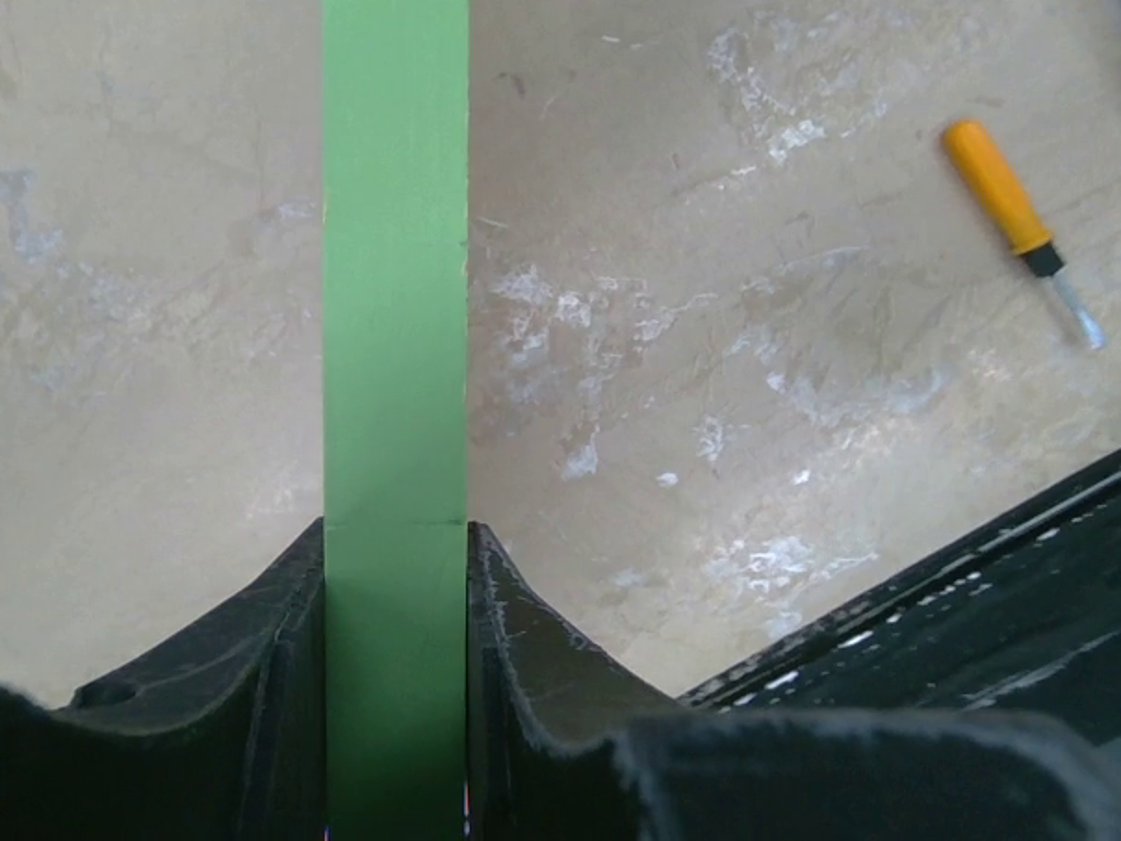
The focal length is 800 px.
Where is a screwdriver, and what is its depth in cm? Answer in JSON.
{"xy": [979, 162], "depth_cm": 39.2}
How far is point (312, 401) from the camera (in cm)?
44.5
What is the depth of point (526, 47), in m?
0.42
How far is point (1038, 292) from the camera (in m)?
0.41
